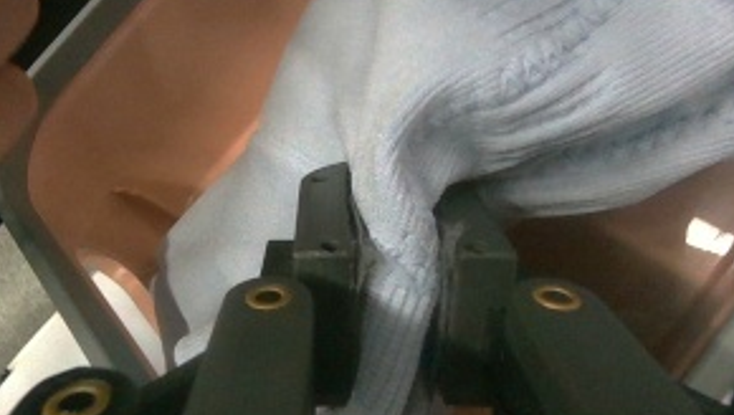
- distance camera the surface at (403, 117)
- It's roughly 7.8 cm from the lens.
- the depth at the pale blue sock at (578, 46)?
- I'd say 7.8 cm.
- What's the z-distance of the surface at (613, 24) from the camera?
- I'd estimate 7.8 cm.
- Which is closer to the camera if you compare the surface at (165, 77) and the surface at (398, 249)?
- Closer: the surface at (398, 249)
- the camera and the surface at (439, 272) more than 3 cm apart? True or false?
- true
- which of the surface at (456, 282) and the surface at (160, 6) does the camera see from farther away
- I think the surface at (160, 6).
- What distance separates the surface at (398, 249) from the pale blue sock at (578, 46)?
- roughly 3.8 cm
